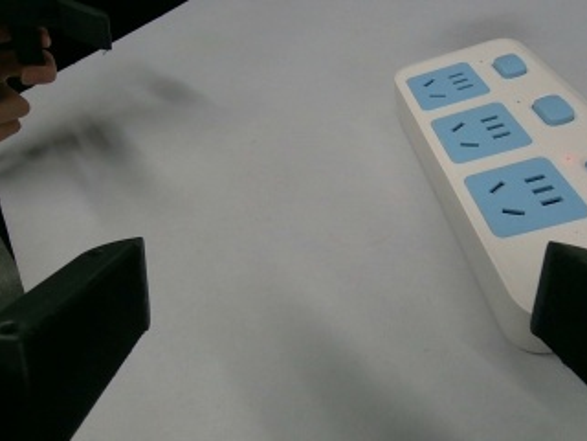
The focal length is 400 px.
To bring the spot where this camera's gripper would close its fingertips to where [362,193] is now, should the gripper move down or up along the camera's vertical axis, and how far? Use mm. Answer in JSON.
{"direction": "up", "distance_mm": 21}

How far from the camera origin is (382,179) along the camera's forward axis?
218mm

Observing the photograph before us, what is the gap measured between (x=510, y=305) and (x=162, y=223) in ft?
0.645

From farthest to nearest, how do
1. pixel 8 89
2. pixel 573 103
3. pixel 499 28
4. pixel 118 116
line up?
pixel 118 116
pixel 8 89
pixel 499 28
pixel 573 103

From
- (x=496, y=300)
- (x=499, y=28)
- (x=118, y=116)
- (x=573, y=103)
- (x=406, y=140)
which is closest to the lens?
(x=496, y=300)

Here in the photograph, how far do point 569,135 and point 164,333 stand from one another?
0.664 feet

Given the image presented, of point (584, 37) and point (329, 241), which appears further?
point (584, 37)

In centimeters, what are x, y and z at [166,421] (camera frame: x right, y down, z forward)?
(-5.3, 8.4, 16.6)

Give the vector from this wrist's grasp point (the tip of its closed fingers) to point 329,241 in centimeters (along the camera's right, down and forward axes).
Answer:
(0.8, 0.4, 8.9)

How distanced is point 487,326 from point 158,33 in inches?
19.40

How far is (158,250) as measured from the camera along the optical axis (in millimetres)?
236

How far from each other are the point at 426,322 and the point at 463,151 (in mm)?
76

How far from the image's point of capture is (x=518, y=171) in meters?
0.158

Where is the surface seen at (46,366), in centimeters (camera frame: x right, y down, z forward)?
(-3.8, 2.2, 6.1)

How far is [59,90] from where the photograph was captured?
0.464m

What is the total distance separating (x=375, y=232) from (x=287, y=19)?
29.3 centimetres

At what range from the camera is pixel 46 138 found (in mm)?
387

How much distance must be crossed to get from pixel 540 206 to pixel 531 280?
0.105 ft

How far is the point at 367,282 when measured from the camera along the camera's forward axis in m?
0.180

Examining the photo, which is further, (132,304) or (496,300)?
(496,300)

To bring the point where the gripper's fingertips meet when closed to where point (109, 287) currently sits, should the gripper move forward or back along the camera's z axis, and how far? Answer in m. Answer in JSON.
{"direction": "back", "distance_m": 0.035}

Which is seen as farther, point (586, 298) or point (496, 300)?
point (496, 300)

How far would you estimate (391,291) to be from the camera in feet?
0.570

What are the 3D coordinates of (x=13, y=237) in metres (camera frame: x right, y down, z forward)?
(-0.204, 0.013, 0.292)

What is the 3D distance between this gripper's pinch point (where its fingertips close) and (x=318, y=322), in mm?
73

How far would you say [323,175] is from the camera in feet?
0.766

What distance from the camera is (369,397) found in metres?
0.148
